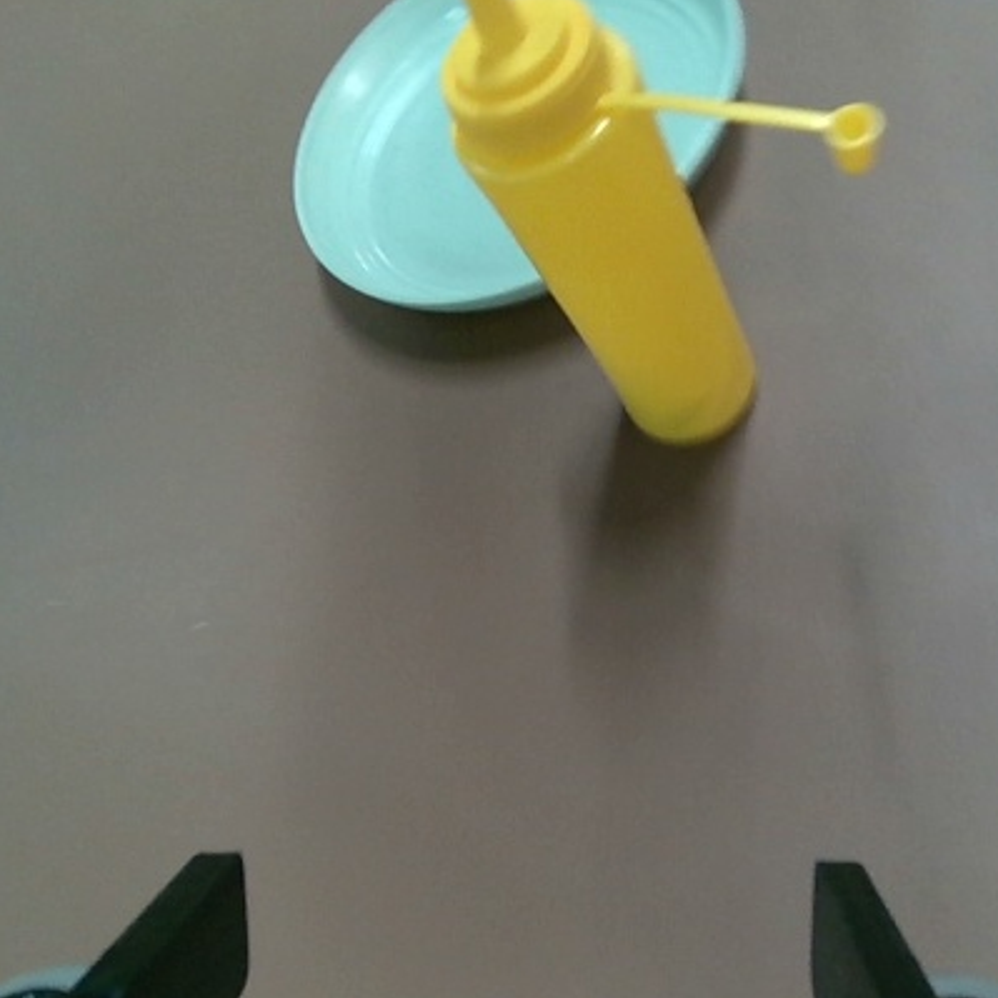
lateral correction for the mint-green plate @ (391, 213) - Left
tool-frame move to the yellow bottle @ (576, 168) - 0.6 cm to the right, 13.3 cm up, 6.5 cm forward
end effector advance needed to reach the mint-green plate @ (391, 213) - 27.3 cm
